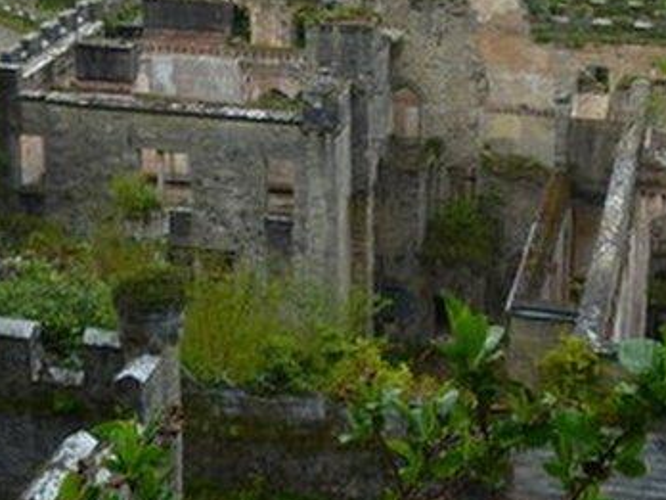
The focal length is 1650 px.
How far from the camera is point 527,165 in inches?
1342

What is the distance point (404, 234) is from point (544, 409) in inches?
1099

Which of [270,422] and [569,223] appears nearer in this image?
[270,422]

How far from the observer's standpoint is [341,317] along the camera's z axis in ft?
92.4

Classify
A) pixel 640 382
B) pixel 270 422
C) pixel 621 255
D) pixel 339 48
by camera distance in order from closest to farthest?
pixel 640 382, pixel 270 422, pixel 621 255, pixel 339 48

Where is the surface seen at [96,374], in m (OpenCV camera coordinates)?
(-2.01, 1.06, 14.32)

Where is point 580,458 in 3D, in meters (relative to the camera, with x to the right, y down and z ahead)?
(0.73, 0.61, 4.84)

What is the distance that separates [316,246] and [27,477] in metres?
13.9

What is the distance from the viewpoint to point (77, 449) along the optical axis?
1205 centimetres

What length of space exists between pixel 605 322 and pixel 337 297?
321 inches

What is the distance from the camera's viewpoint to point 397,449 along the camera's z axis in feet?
16.7

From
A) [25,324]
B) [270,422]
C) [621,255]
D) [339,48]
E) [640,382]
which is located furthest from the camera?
[339,48]

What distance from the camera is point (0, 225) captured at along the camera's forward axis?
27.5m

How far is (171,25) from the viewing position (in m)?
34.3

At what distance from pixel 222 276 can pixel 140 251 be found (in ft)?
4.59

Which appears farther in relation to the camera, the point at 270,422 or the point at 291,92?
the point at 291,92

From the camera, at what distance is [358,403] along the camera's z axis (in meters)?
5.29

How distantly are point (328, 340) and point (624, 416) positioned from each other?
722 inches

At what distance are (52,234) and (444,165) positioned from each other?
1029 cm

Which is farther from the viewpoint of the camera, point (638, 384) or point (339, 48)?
point (339, 48)

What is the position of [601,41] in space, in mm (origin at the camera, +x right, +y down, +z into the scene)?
(5685, -4405, 34413)

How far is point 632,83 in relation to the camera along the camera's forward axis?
3347 cm

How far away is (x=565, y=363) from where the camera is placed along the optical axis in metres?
7.10
